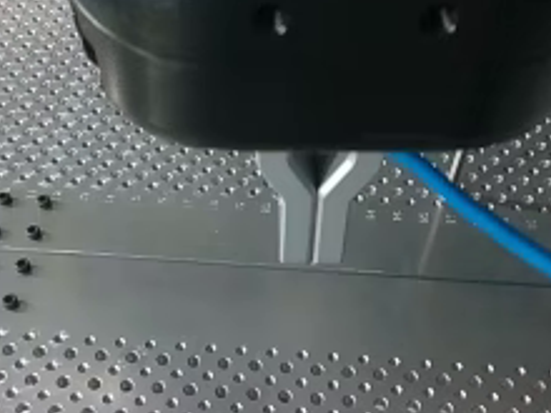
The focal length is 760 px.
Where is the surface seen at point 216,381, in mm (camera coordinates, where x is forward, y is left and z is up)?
(481, 37, -111)

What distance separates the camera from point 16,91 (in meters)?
0.651

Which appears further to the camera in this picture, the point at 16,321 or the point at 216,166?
the point at 216,166

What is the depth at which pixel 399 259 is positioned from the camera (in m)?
0.551

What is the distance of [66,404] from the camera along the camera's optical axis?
46.7cm

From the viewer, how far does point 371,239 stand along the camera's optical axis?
0.563 meters

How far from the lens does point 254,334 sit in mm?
505

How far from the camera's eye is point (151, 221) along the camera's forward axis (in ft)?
1.852

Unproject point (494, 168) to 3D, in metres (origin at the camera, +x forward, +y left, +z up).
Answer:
(0.613, -0.175, 0.030)

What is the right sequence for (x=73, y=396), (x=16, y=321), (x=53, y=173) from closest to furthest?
(x=73, y=396) < (x=16, y=321) < (x=53, y=173)

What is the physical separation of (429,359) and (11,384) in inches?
10.51

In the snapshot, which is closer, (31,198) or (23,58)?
(31,198)

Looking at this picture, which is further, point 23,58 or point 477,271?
point 23,58

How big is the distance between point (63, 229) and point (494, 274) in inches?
12.32

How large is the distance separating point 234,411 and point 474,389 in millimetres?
153

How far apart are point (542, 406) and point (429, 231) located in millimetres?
147

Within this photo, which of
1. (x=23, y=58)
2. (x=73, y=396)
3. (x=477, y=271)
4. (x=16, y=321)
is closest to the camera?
(x=73, y=396)

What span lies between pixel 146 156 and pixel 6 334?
0.183 meters

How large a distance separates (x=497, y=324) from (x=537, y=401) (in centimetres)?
5.8

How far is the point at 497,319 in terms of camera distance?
52.1cm

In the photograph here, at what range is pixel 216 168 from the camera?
0.602 m

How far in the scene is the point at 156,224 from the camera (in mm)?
562

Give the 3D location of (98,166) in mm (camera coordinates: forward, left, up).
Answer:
(598, 140, 32)
